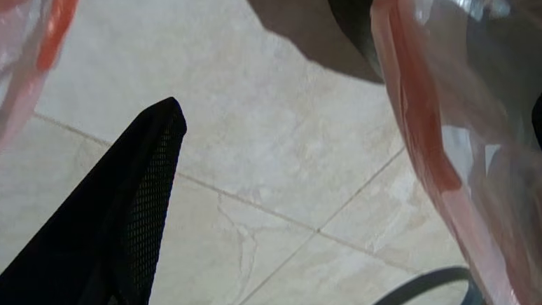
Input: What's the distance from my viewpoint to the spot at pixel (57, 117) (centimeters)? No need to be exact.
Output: About 26 centimeters.
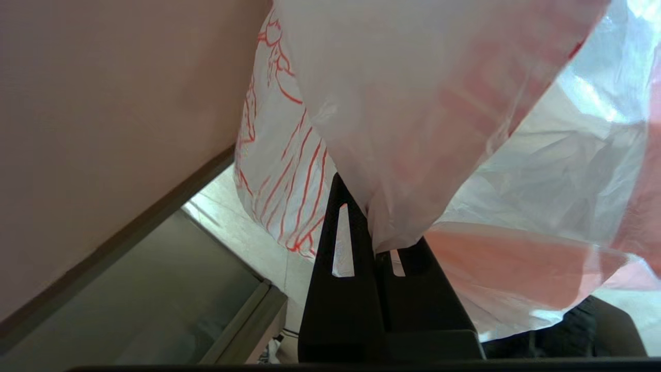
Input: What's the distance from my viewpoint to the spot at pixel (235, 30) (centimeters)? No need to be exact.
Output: About 29 centimeters.
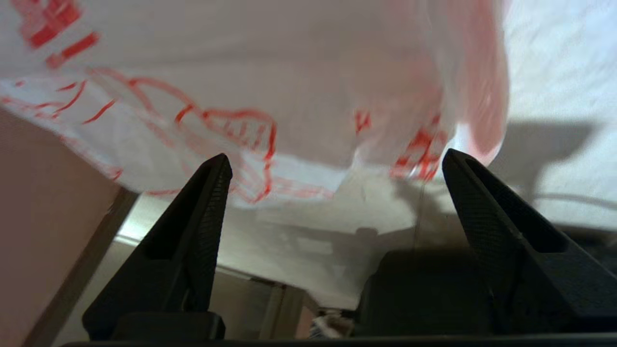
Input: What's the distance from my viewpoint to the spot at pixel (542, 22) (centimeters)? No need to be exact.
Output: About 15 centimeters.
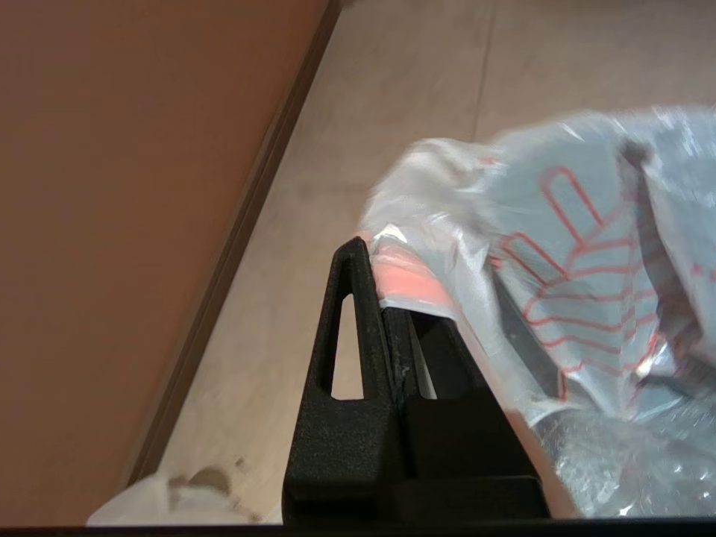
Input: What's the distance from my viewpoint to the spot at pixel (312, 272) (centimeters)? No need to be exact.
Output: About 58 centimeters.
